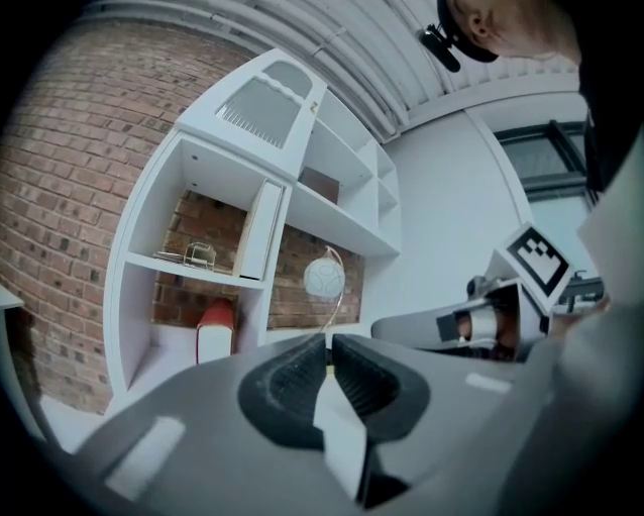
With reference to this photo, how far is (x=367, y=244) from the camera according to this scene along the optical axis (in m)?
0.74

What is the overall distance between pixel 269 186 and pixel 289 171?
62 mm

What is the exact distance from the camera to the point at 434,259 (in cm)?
81.7

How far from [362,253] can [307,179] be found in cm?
62.2

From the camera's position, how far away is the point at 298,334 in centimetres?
59.3

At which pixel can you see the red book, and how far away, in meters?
(215, 330), 0.181 meters

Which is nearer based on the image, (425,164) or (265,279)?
(265,279)

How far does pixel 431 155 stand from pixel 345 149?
42.76 inches

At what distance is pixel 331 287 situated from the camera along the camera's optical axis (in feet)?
1.43

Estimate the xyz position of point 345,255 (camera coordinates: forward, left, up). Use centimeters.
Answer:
(93.4, -14.7, 1.3)

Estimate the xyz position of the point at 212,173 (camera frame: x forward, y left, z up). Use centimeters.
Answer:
(29.7, 26.8, 20.7)

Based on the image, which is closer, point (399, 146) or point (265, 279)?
point (265, 279)

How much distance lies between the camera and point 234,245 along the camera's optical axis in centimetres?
52.6

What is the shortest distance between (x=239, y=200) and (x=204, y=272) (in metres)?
0.28

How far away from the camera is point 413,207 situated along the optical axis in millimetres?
1075

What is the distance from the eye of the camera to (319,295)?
442 mm

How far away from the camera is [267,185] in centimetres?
31.9

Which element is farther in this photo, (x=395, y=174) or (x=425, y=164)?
(x=425, y=164)
